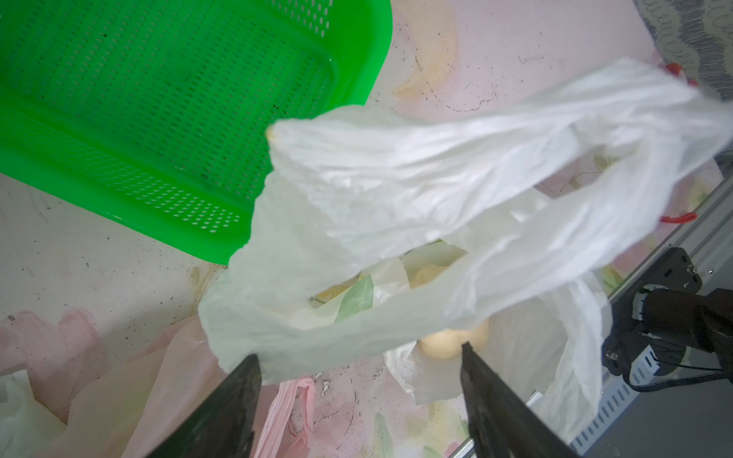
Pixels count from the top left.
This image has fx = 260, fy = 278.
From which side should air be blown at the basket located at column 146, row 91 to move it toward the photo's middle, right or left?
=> Left.
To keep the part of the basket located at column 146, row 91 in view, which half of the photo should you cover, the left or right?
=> Right.
